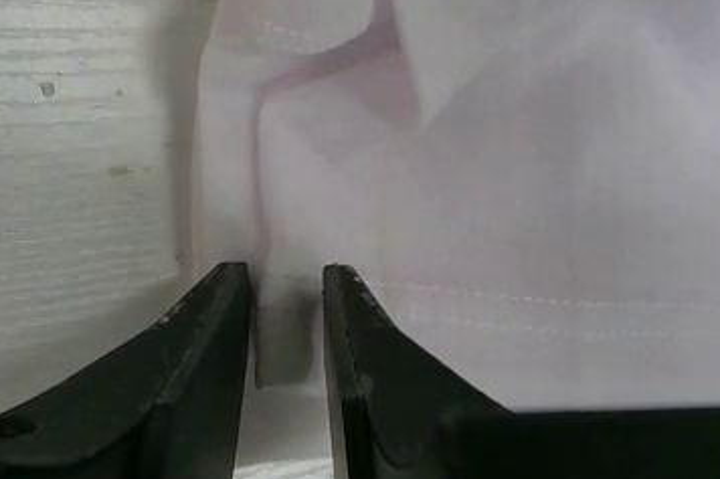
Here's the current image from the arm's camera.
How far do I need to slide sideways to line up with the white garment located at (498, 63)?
Right by 52 mm.
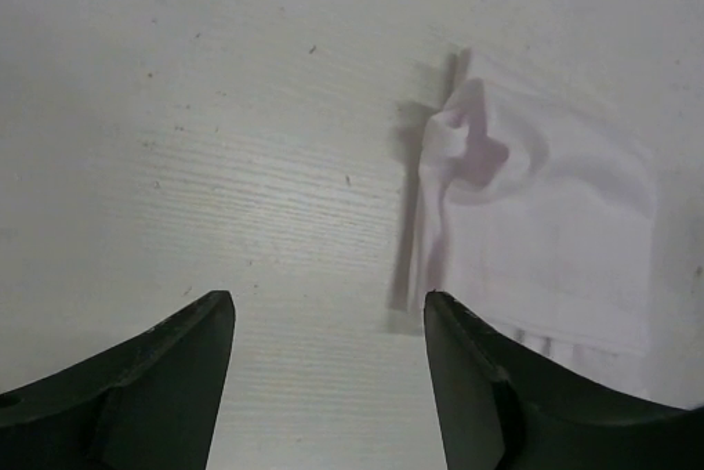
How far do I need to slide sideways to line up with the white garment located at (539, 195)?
Right by 123 mm.
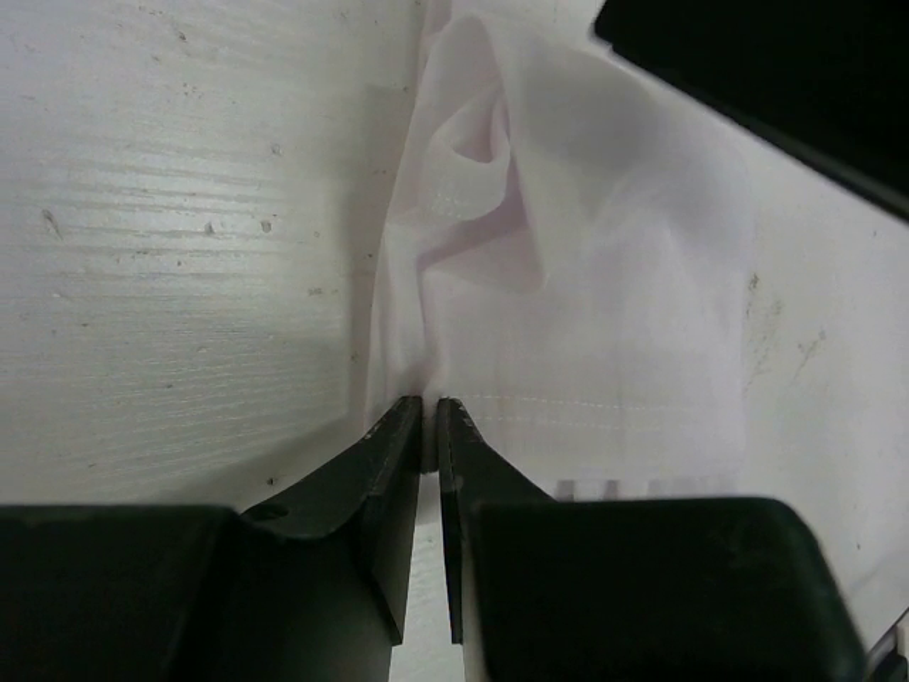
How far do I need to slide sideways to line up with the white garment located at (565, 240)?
Right by 48 mm.
